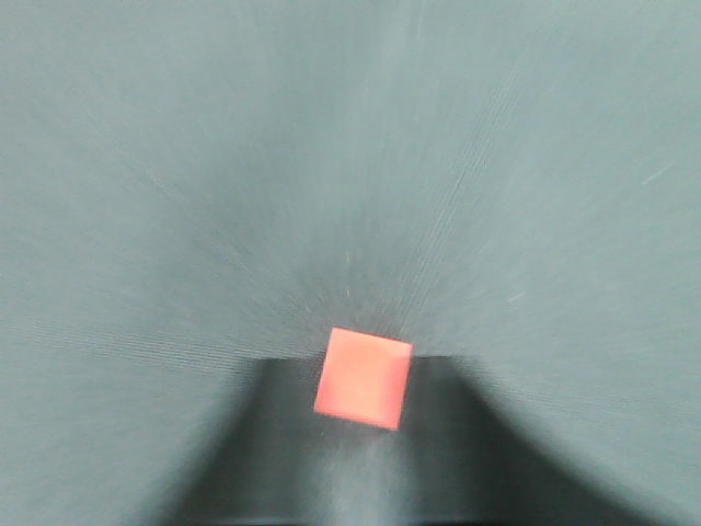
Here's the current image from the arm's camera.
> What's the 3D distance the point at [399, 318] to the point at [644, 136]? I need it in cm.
18.6
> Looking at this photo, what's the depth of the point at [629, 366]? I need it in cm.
27.8
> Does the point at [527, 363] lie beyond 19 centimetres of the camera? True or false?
true
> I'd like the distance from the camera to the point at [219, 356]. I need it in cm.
27.8
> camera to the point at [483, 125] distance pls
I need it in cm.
32.8
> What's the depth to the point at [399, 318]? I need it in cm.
28.6
